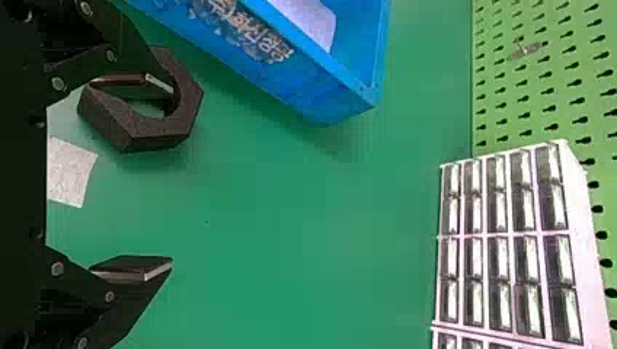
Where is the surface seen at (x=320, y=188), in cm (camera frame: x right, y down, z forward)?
(1.5, 1.6, 44.9)

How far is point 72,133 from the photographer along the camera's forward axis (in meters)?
0.269

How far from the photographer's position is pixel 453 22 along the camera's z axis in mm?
899

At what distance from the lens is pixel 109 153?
11.23 inches

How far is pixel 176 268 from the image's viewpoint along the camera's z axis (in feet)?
1.003

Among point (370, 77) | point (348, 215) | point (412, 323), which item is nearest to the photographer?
point (370, 77)

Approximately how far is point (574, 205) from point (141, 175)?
24.49 inches

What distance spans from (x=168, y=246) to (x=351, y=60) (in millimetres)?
342

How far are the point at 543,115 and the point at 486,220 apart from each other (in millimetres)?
345

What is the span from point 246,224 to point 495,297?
0.428 meters

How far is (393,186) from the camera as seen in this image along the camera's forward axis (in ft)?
1.853

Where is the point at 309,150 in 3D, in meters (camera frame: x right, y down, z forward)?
(-0.001, -0.038, 0.448)

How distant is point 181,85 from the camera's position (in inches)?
11.45

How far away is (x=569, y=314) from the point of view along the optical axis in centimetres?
43.1

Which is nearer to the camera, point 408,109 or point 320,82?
point 320,82

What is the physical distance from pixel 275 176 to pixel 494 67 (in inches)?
31.09

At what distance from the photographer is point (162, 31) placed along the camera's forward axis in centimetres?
33.9

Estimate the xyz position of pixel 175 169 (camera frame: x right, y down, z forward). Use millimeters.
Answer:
(-138, -8, 322)

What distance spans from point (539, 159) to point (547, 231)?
0.131 m

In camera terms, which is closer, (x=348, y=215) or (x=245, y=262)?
(x=245, y=262)

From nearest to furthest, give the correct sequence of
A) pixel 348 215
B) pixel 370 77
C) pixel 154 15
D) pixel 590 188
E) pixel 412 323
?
pixel 154 15, pixel 370 77, pixel 348 215, pixel 412 323, pixel 590 188

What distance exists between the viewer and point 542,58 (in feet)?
2.539
